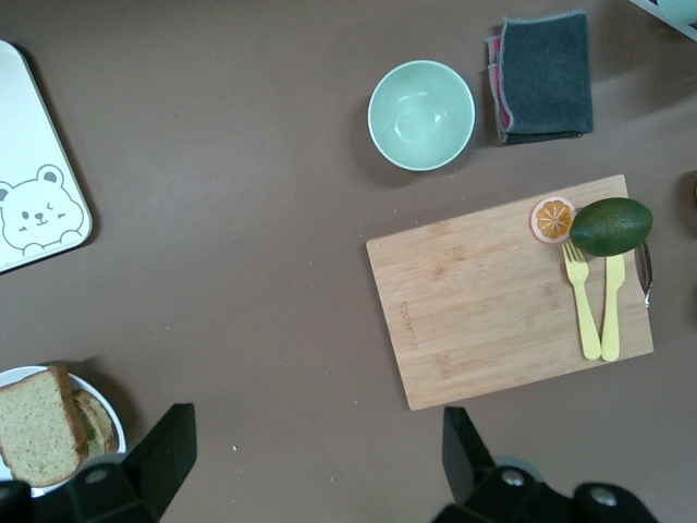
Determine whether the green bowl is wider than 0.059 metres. yes
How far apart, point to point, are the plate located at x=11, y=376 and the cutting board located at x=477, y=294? 0.630 metres
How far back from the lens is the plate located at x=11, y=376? 0.562 metres
